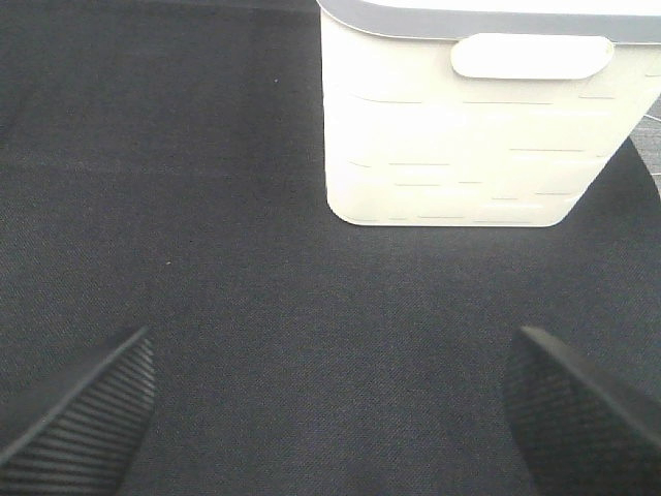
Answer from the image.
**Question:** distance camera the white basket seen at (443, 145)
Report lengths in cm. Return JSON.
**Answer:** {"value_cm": 36}

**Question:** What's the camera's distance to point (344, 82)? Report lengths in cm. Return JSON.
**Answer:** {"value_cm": 32}

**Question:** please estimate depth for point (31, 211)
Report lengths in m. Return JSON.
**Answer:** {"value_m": 0.44}

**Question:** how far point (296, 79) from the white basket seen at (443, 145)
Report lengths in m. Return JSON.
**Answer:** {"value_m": 0.27}

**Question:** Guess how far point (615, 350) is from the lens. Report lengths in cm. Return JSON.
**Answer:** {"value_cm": 39}

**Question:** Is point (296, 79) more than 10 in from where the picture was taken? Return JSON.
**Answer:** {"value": true}

